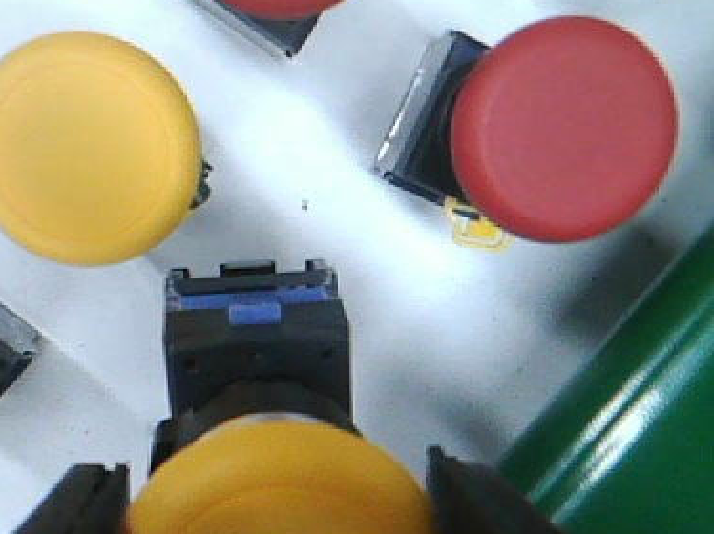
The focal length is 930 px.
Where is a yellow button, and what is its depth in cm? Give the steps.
Location: (83, 130)
Edge pixels: (84, 33), (84, 262)
Apparent size = 262 - 33 = 229 px
Actual size: about 3.7 cm
Distance = focal length * actual size / apparent size = 930 * 3.7 / 229 = 15.0 cm
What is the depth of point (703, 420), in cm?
17.7
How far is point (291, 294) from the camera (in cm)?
16.5
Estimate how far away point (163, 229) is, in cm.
15.9
